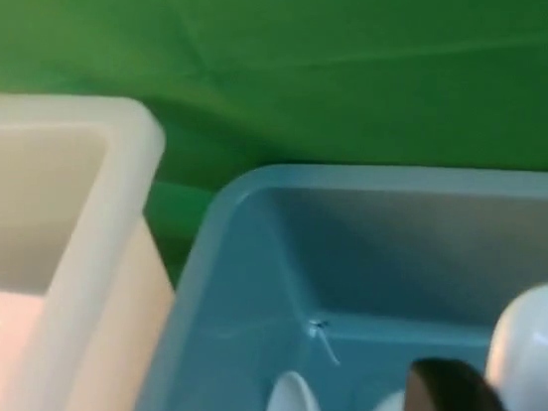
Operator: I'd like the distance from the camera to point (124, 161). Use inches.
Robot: 16.0 inches
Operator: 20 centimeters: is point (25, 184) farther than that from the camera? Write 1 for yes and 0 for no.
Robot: 1
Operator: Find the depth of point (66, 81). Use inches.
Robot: 17.1 inches
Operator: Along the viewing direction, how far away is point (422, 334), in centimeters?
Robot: 46.1 centimeters
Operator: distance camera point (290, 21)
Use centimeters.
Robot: 35.9 centimeters
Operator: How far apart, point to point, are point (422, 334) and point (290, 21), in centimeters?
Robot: 18.4 centimeters
